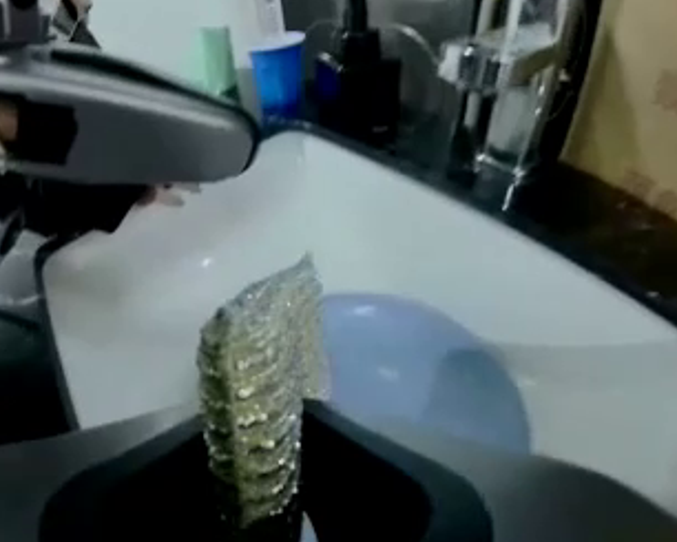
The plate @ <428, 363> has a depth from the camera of 31.7 cm.
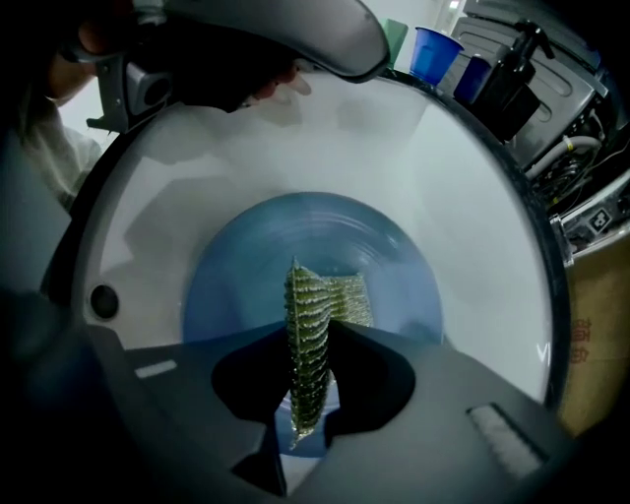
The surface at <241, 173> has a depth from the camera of 13.3 cm.
